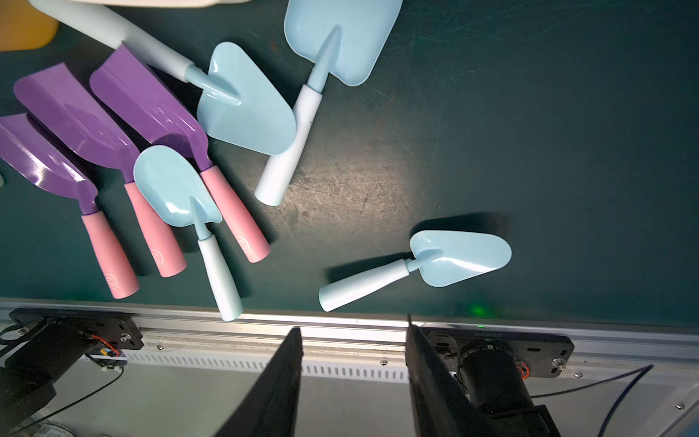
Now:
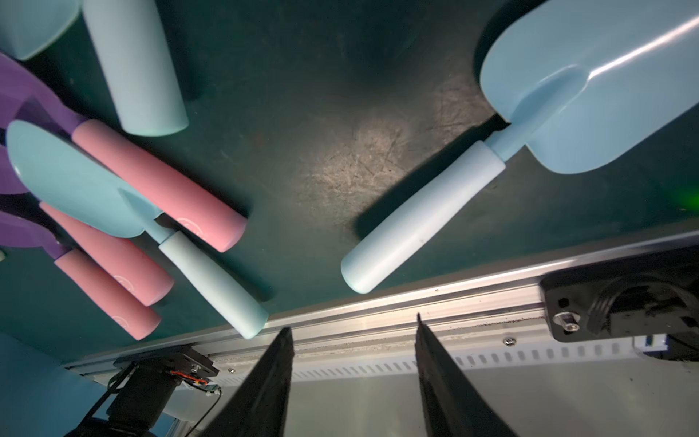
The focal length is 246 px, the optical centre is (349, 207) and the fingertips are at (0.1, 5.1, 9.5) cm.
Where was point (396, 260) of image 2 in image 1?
[348, 299]
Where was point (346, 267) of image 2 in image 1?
[322, 294]
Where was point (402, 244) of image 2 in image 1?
[354, 291]
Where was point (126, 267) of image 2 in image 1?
[164, 245]
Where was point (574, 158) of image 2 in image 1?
[434, 280]
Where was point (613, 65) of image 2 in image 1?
[453, 256]
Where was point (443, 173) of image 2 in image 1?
[384, 266]
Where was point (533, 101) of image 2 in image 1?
[425, 253]
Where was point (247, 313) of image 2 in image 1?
[233, 304]
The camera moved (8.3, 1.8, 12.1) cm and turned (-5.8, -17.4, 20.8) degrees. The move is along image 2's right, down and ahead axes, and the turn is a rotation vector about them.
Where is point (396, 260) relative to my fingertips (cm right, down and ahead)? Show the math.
Match in image 1: (348, 299)
Lens distortion: small
Corrected for the turn = (348, 299) rotated by (5.8, 17.4, -20.8) degrees = (452, 257)
Disparity in x = 452 - 396 = 56 px
Pixels from centre = 452 - 349 = 103 px
Depth = (focal length × move right - pixels from centre × move ahead) / disparity = (246 × 8.3 - 103 × 12.1) / 56 = (2041.8 - 1246.3) / 56 = 795.5 / 56 = 14.2 cm
Right of the camera = (x - centre x) × depth / focal length = (396 - 349) × 14.2 / 246 = 2.7 cm
Down from the camera = (y - centre y) × depth / focal length = (260 - 207) × 14.2 / 246 = 3.1 cm
From the fingertips = (right, down, depth) - fingertips = (2.7, 3.1, 14.2) - (0.1, 5.1, 9.5) = (2.6, -2.0, 4.7) cm
Between the fingers? no
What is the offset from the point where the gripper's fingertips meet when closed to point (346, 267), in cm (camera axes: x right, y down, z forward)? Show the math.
Match in image 1: (322, 294)
Lens distortion: small
Corrected for the turn = (322, 294) rotated by (5.8, 17.4, -20.8) degrees = (424, 260)
Disparity in x = 424 - 346 = 78 px
Pixels from centre = 424 - 349 = 75 px
Depth = (focal length × move right - pixels from centre × move ahead) / disparity = (246 × 8.3 - 75 × 12.1) / 78 = (2041.8 - 907.5) / 78 = 1134.3 / 78 = 14.5 cm
Right of the camera ≈ -0.2 cm
Down from the camera ≈ 3.3 cm
From the fingertips = (right, down, depth) - fingertips = (-0.2, 3.3, 14.5) - (0.1, 5.1, 9.5) = (-0.3, -1.8, 5.0) cm
Between the fingers? no
